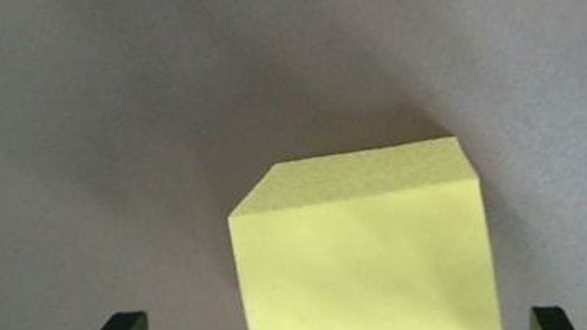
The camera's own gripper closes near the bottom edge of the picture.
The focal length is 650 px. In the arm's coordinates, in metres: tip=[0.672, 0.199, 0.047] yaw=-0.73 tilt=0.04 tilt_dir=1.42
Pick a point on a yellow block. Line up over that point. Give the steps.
Yellow block: at (362, 249)
Going straight down, the gripper lands at: (340, 320)
Offset right in the picture ≈ 0.007 m
Offset up in the picture ≈ 0.021 m
Picture right, in the arm's axes = (cos(yaw), sin(yaw)) = (cos(-0.73), sin(-0.73)) = (0.745, -0.667)
Picture up, in the arm's axes = (-sin(yaw), cos(yaw)) = (0.667, 0.745)
Move = offset right × picture right + offset up × picture up = 0.007 × (0.745, -0.667) + 0.021 × (0.667, 0.745) = (0.019, 0.011) m
New position = tip + move = (0.672, 0.199) + (0.019, 0.011) = (0.691, 0.210) m
Distance to move = √(0.019² + 0.011²) = 0.022 m
Lined up to begin with (within 0.02 m)? 0.022 ≥ 0.02, so no
